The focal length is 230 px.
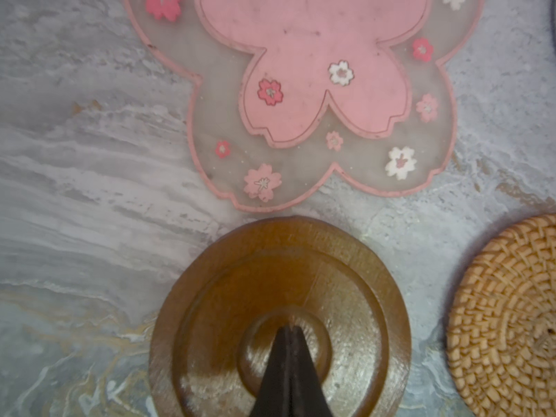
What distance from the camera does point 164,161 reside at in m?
0.100

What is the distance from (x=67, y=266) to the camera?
0.100m

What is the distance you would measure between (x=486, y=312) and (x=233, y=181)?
0.132 meters

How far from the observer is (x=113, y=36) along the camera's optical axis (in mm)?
97

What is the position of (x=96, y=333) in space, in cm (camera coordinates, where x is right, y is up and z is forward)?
(-7.5, -4.9, 10.3)

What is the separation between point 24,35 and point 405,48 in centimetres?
15.7

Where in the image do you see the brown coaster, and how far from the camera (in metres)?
[212,282], 0.096 metres

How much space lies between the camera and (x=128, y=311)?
4.04 inches

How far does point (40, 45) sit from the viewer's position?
0.316 ft

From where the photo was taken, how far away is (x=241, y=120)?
3.97 inches

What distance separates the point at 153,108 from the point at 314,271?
0.091 meters

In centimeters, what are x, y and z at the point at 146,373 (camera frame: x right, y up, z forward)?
(-5.6, -6.7, 10.6)

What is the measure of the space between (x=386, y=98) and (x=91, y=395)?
0.581ft

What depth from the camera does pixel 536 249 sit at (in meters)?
0.105

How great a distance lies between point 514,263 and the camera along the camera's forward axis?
106 millimetres
